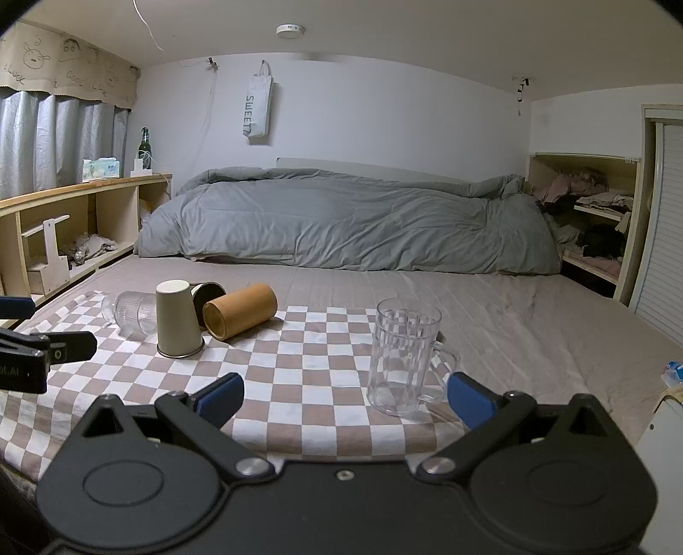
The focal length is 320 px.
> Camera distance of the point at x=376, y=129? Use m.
1.38
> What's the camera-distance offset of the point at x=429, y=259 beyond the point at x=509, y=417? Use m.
1.14
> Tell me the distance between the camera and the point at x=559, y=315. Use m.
0.87
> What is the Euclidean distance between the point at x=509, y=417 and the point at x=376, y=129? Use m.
1.56
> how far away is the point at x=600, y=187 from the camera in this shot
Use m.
1.24
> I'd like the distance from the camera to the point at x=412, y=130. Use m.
1.40
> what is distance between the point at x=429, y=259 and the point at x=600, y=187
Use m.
1.13
